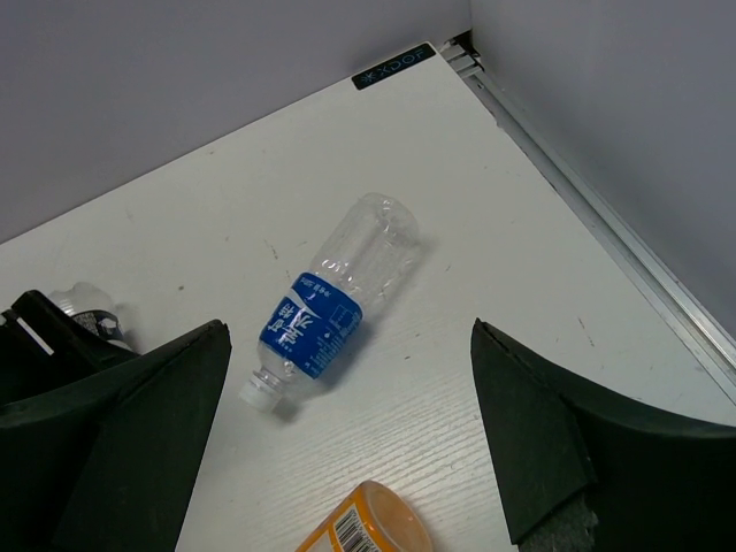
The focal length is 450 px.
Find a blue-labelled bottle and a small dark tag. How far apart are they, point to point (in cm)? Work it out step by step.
Blue-labelled bottle: pixel (361, 261), depth ≈ 40.2 cm
Small dark tag: pixel (420, 52), depth ≈ 57.9 cm
Difference across the image ≈ 28.9 cm
Depth difference = 57.9 - 40.2 = 17.7 cm
Straight-line distance = √(difference across the image² + depth difference²) = √(28.9² + 17.7²) = 33.9 cm
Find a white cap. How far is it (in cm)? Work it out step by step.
Position in the image: (257, 393)
Opposite edges: (245, 385), (274, 406)
Span in pixels = √((274 - 245)² + (406 - 385)²) = 36 px
Real span ≈ 2.8 cm
Distance from the camera = focal length · real span / span in pixels = 450 · 2.8 / 36 = 35.0 cm
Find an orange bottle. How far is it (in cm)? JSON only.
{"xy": [372, 522], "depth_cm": 25.7}
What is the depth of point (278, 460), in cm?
36.6
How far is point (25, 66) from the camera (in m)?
0.473
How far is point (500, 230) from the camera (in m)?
0.415
